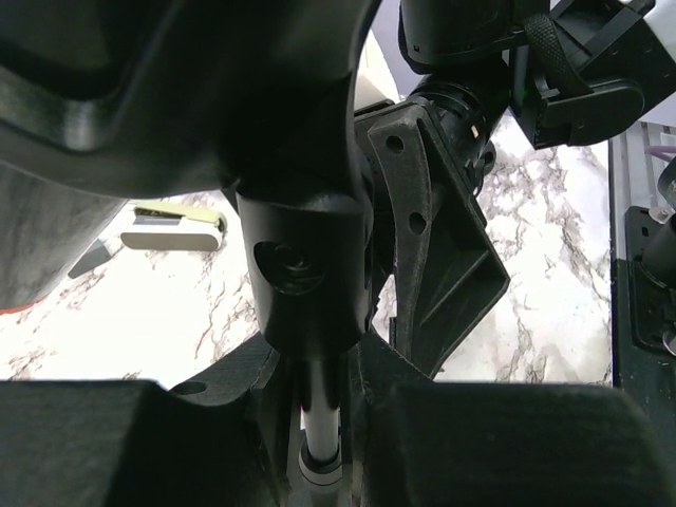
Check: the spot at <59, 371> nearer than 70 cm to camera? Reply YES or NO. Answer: YES
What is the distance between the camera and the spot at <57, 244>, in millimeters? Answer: Around 82 mm
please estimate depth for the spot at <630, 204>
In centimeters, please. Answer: Around 49.6 cm
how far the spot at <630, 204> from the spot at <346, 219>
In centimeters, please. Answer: Around 55.2 cm
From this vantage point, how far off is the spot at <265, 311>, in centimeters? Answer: Around 8.5 cm
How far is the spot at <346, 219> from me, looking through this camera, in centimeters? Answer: Around 7.1 cm
